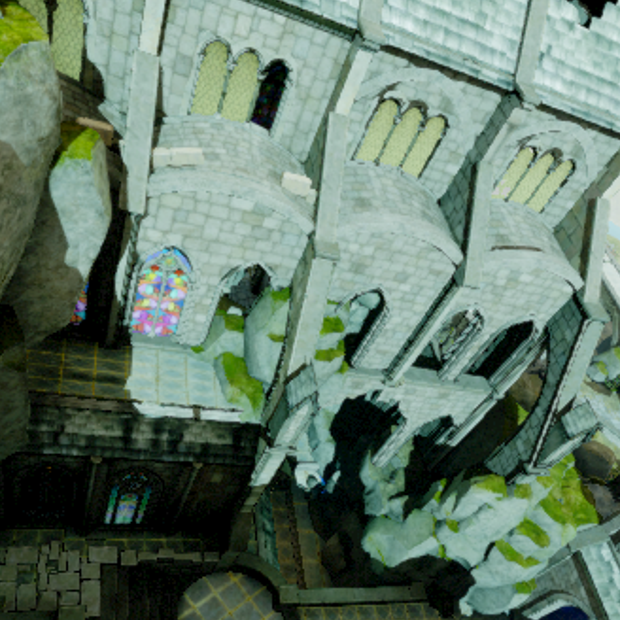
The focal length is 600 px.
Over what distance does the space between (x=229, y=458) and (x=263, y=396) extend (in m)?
2.72

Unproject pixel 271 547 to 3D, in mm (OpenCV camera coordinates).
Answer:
(-1947, 11983, 28910)

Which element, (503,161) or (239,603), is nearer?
(503,161)

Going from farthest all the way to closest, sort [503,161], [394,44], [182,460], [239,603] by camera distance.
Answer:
[239,603] → [503,161] → [182,460] → [394,44]

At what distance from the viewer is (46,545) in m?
23.4

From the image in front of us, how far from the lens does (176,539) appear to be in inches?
1006

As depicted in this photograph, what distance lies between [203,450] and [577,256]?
55.8 ft

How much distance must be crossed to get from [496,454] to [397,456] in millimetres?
6878

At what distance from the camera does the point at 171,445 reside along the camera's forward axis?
71.6 ft

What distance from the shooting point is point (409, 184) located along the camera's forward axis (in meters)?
23.6

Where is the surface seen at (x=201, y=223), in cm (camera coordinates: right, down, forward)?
(-336, -251, 1982)

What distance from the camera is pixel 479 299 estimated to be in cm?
2429

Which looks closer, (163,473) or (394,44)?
(394,44)

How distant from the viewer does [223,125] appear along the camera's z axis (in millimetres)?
21237

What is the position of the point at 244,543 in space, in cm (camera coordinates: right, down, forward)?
(-278, 1000, 2456)

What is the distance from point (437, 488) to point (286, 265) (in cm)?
1406

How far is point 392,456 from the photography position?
31.5m

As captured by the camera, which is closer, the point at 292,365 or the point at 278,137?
the point at 292,365

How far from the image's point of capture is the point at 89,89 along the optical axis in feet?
65.7

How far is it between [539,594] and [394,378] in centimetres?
1449

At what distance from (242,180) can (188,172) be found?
161cm

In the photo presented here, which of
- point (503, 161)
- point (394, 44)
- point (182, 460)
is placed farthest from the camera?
point (503, 161)

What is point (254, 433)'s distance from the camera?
22856mm
